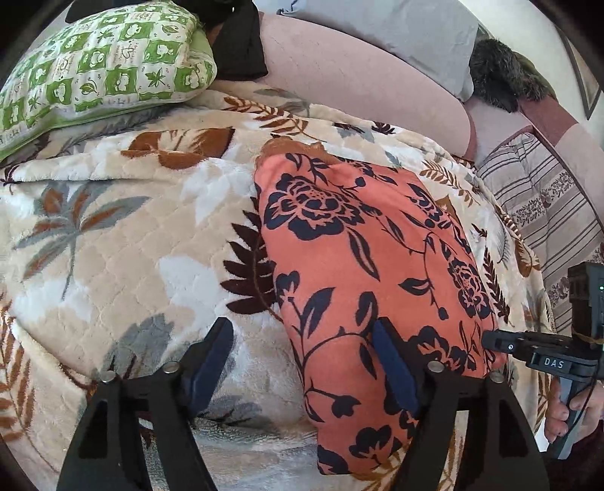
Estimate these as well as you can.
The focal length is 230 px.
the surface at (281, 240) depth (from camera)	0.151 metres
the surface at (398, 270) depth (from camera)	0.148 metres
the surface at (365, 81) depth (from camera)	0.348 metres
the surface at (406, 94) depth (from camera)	0.381 metres
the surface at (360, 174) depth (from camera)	0.220 metres
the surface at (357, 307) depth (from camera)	0.121 metres
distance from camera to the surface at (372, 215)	0.174 metres
